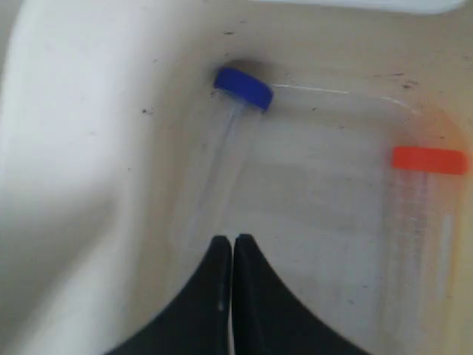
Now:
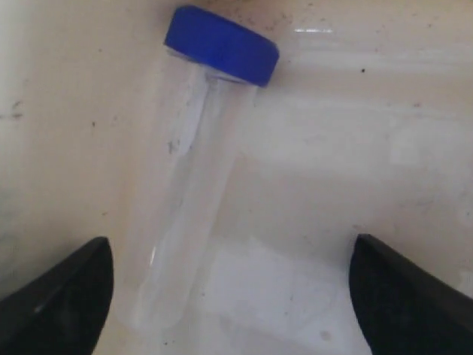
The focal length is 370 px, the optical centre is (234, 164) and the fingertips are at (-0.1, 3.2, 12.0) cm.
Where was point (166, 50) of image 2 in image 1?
[212, 90]
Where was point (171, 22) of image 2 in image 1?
[218, 75]
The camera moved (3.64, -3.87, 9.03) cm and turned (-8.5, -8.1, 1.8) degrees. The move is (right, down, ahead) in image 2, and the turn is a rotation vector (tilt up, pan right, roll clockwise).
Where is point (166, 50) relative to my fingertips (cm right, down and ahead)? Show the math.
Match in image 1: (212, 90)
Lens distortion: small
Corrected for the turn = (212, 90) rotated by (8.5, 8.1, -1.8) degrees = (261, 30)
Disparity in x = 261 - 166 = 95 px
Pixels from centre = 261 - 234 = 27 px
Depth = (focal length × move right - pixels from centre × move ahead) / disparity = (370 × 3.64 - 27 × 9.03) / 95 = (1346.8 - 243.81) / 95 = 1102.99 / 95 = 11.6 cm
Right of the camera = (x - centre x) × depth / focal length = (166 - 234) × 11.6 / 370 = -2.1 cm
Down from the camera = (y - centre y) × depth / focal length = (50 - 164) × 11.6 / 370 = -3.6 cm
From the fingertips = (right, down, depth) - fingertips = (-2.1, -3.6, 11.6) - (-0.1, 3.2, 12.0) = (-2.0, -6.8, -0.4) cm
Between the fingers? no
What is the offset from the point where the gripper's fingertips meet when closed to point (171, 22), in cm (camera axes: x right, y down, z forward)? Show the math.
Match in image 1: (218, 75)
Lens distortion: small
Corrected for the turn = (218, 75) rotated by (8.5, 8.1, -1.8) degrees = (267, 14)
Disparity in x = 267 - 171 = 96 px
Pixels from centre = 267 - 234 = 33 px
Depth = (focal length × move right - pixels from centre × move ahead) / disparity = (370 × 3.64 - 33 × 9.03) / 96 = (1346.8 - 297.99) / 96 = 1048.81 / 96 = 10.9 cm
Right of the camera = (x - centre x) × depth / focal length = (171 - 234) × 10.9 / 370 = -1.9 cm
Down from the camera = (y - centre y) × depth / focal length = (22 - 164) × 10.9 / 370 = -4.2 cm
From the fingertips = (right, down, depth) - fingertips = (-1.9, -4.2, 10.9) - (-0.1, 3.2, 12.0) = (-1.8, -7.4, -1.1) cm
Between the fingers? no
